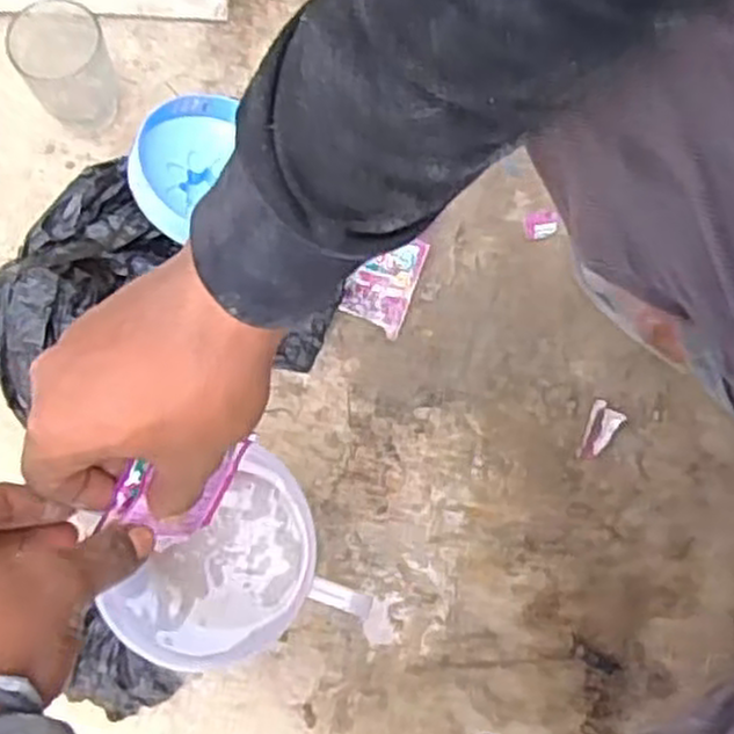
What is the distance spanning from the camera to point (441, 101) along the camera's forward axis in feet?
0.846

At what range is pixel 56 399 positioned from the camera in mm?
338

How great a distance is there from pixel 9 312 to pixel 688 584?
0.486 m

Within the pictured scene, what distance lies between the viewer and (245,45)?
0.690m

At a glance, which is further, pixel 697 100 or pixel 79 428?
pixel 79 428

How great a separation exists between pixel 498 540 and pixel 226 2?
1.480 ft

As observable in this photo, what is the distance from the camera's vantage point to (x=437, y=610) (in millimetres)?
611

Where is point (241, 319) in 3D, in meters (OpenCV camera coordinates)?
(-0.044, -0.017, 0.310)

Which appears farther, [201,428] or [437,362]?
[437,362]

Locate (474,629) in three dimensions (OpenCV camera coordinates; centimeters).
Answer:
(7.0, 17.2, 61.1)

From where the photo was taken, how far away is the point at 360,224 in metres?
0.289

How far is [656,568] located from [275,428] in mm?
273

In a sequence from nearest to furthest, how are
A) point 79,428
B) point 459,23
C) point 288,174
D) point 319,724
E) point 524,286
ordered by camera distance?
point 459,23 → point 288,174 → point 79,428 → point 319,724 → point 524,286

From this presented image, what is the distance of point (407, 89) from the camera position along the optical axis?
259 mm

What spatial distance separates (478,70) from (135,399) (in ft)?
0.564

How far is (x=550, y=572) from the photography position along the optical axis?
62.1 cm

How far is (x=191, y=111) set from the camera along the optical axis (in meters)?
0.629

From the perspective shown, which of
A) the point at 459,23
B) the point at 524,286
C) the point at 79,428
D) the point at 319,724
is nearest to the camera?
the point at 459,23

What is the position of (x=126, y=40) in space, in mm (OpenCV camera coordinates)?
(-191, -261, 689)

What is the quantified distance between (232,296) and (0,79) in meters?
0.485

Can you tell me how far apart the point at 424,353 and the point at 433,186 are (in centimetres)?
36.3

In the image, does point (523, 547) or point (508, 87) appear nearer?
point (508, 87)

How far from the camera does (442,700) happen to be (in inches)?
23.67
